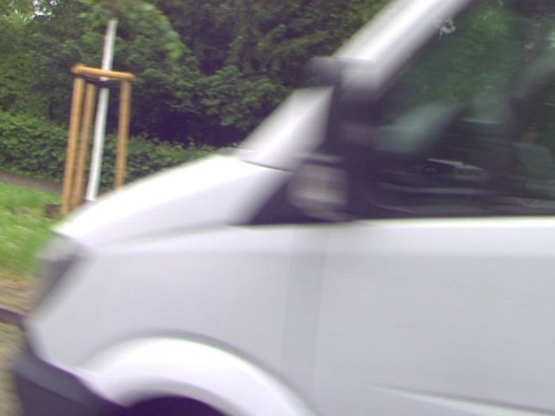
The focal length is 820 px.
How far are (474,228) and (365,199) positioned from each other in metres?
0.26

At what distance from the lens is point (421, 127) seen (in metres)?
1.89

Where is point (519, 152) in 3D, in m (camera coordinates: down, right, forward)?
(-0.12, 0.49, 1.76)

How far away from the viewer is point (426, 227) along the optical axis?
1.84 meters

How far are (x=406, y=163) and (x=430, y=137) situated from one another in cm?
9

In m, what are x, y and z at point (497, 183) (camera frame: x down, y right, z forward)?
(-0.05, 0.45, 1.75)

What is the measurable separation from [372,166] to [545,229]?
38 centimetres

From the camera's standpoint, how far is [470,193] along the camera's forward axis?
1.94 m

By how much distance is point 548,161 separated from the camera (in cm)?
182

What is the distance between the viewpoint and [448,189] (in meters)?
2.05

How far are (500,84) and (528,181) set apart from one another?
0.70 feet

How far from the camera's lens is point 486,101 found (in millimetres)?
1885

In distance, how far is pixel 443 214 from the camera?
1881 millimetres

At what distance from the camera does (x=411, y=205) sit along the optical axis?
1.86 metres

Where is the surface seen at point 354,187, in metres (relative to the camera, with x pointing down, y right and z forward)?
(-0.05, 0.17, 1.86)

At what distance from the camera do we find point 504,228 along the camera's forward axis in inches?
71.0
